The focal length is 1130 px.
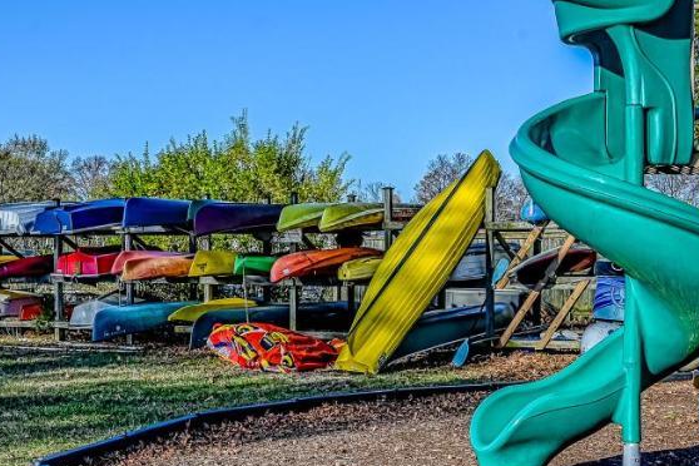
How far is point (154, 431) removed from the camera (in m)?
8.09

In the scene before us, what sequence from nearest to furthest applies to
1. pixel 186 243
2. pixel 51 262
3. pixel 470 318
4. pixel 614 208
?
pixel 614 208 → pixel 470 318 → pixel 51 262 → pixel 186 243

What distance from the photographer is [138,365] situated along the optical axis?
13888 millimetres

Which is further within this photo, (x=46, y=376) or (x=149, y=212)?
(x=149, y=212)

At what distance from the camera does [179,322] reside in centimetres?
1679

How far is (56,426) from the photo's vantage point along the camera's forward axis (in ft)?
28.9

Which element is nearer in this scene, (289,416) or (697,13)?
(697,13)

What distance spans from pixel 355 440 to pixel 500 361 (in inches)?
254

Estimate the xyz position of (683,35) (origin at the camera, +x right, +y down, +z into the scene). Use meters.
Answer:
(1.76, -1.05, 6.30)

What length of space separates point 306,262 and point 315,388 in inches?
151

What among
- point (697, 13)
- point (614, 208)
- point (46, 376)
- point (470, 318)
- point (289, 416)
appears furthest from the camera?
point (470, 318)

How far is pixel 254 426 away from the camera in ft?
29.2

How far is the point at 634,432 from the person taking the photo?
6284mm

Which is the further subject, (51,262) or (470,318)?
(51,262)

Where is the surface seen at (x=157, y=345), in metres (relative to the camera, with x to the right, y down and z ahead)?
(-2.90, 1.69, 16.83)

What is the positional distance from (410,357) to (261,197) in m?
11.1

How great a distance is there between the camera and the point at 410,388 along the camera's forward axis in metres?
10.8

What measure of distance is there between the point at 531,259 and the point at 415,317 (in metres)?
1.70

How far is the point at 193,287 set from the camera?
68.0ft

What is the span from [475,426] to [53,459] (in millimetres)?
2551

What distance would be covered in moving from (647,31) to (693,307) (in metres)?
1.47

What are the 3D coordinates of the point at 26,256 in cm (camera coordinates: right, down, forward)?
(-608, 43, 2085)

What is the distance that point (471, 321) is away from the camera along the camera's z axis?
596 inches
